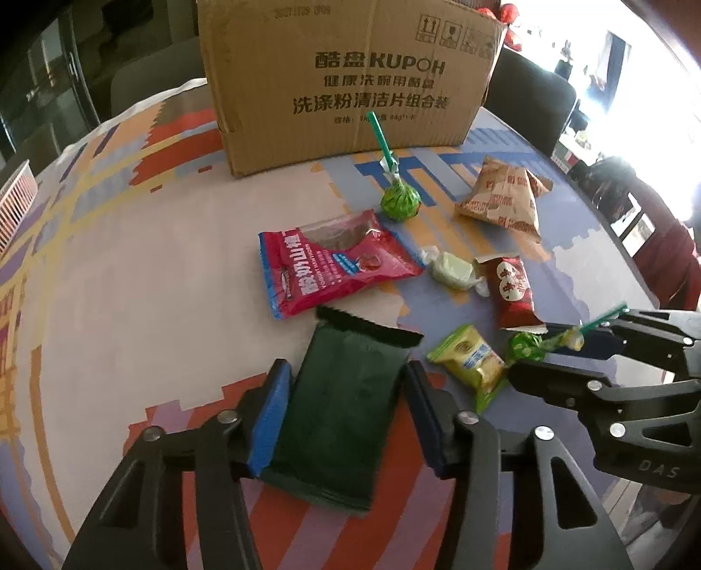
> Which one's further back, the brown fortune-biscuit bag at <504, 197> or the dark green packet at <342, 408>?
the brown fortune-biscuit bag
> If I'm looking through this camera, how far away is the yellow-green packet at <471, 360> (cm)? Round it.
12 cm
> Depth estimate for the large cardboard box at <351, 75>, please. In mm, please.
136 mm
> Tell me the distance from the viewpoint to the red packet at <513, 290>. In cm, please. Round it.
13 cm
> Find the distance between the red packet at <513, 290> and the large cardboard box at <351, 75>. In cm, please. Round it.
17 cm
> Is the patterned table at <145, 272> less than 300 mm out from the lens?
yep
